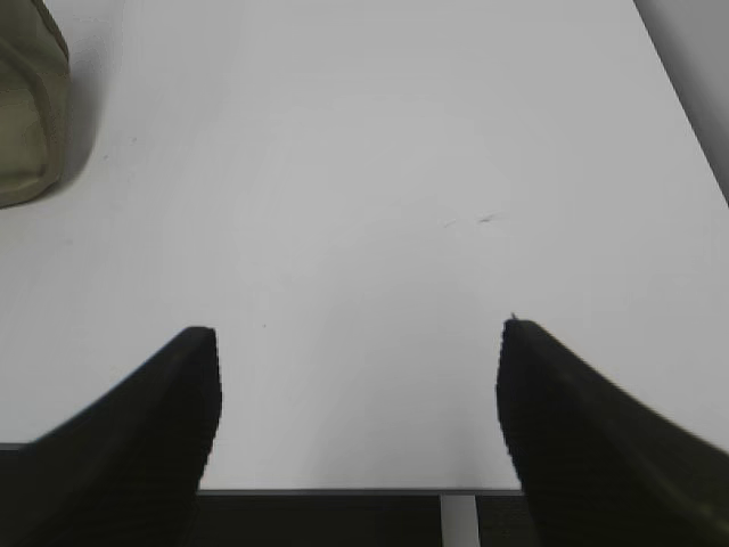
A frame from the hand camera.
how far to strafe and how far to raise or lower to aim at the bag @ (34, 50)
[centimeters] A rough figure will do. Answer in JSON. Use signs: + is right and up.
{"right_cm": -17, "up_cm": 5}

The bag @ (34, 50): still ahead of the fingertips after they advance 13 cm in the direction they face? Answer in JSON.
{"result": true}

